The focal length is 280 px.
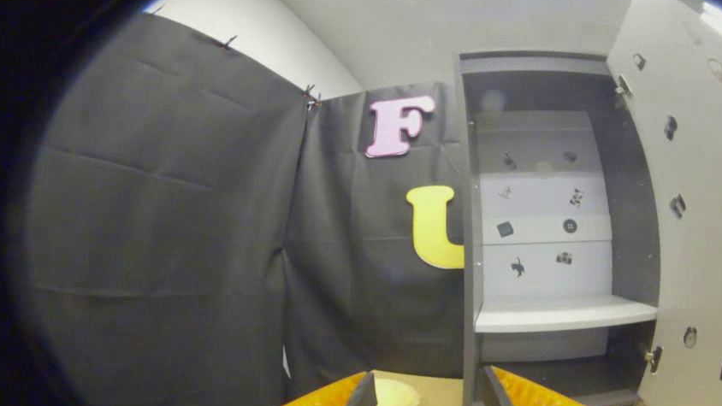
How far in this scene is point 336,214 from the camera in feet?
3.61

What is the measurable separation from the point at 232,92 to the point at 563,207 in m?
1.28

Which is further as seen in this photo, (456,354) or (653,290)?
(456,354)

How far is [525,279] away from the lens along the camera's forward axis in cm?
59.5

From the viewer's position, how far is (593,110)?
1.810 ft

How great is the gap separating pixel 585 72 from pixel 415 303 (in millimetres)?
945

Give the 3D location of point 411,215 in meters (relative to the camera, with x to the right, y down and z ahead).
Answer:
(0.180, 0.052, 0.974)

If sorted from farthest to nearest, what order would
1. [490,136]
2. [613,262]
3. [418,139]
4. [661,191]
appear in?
[418,139] → [490,136] → [613,262] → [661,191]

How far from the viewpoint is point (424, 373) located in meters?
0.80

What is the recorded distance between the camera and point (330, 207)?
1.12m

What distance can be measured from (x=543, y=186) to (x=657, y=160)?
0.38 m

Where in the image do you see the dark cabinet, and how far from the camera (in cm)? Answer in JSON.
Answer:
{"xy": [550, 242], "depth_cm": 58.7}

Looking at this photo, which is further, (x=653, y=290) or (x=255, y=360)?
(x=255, y=360)

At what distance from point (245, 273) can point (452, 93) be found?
1.20 metres

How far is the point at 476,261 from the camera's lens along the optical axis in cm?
45.3

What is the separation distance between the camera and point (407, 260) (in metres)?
0.93

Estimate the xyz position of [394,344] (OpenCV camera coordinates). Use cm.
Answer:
(9.9, 58.3, 87.4)

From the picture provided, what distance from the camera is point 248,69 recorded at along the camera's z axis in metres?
1.05
